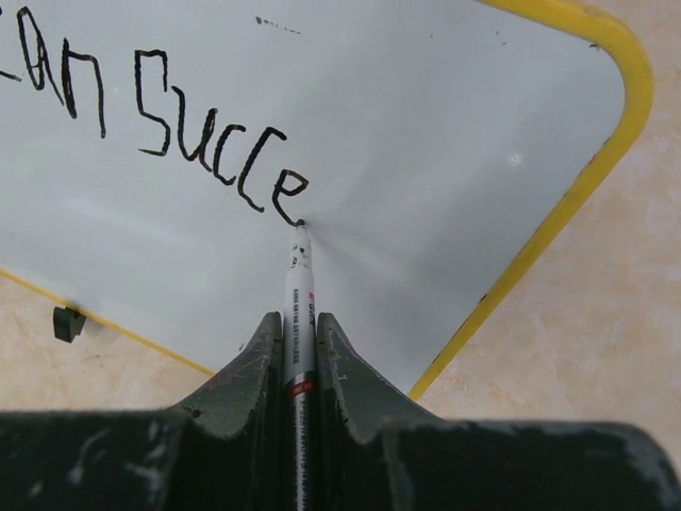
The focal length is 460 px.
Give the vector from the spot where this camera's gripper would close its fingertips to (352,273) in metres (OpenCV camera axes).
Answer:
(0.017, -0.014, 0.053)

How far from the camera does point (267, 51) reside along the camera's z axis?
0.147 meters

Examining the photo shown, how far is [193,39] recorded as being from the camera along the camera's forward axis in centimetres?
15.2

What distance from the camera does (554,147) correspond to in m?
0.139

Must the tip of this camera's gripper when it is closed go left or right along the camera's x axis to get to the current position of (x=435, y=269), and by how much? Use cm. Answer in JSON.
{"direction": "right", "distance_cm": 4.9}

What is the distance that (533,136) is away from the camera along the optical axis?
5.48 inches

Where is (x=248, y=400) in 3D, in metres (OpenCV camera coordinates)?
(-0.015, 0.024, 0.076)

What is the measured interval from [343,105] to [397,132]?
0.020m

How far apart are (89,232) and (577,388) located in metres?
0.341

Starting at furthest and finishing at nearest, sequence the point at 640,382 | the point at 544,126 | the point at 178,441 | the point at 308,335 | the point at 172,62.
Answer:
the point at 640,382, the point at 172,62, the point at 544,126, the point at 308,335, the point at 178,441

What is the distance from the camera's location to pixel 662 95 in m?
0.337

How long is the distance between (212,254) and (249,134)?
0.257ft

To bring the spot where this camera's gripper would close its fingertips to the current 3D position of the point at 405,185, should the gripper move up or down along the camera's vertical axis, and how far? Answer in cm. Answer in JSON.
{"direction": "up", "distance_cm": 4.6}

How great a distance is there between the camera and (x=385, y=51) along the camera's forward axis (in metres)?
0.136

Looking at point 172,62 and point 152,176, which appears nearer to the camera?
point 172,62

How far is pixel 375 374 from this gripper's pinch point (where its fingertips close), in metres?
0.060

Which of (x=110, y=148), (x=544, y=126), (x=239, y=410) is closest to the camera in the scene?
(x=239, y=410)

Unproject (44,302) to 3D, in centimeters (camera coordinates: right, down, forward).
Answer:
(-23.9, 3.8, 35.6)

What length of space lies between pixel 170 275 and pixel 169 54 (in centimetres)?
13.0

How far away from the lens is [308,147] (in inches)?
6.53

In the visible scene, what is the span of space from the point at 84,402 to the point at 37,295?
95 millimetres

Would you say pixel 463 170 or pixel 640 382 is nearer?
pixel 463 170

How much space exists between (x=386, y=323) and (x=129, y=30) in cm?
15.8

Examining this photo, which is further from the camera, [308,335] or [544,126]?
[544,126]

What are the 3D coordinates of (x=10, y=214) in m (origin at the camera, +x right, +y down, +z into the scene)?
(-0.201, -0.025, 0.268)

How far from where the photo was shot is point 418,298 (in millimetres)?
199

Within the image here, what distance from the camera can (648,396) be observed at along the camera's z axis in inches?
13.24
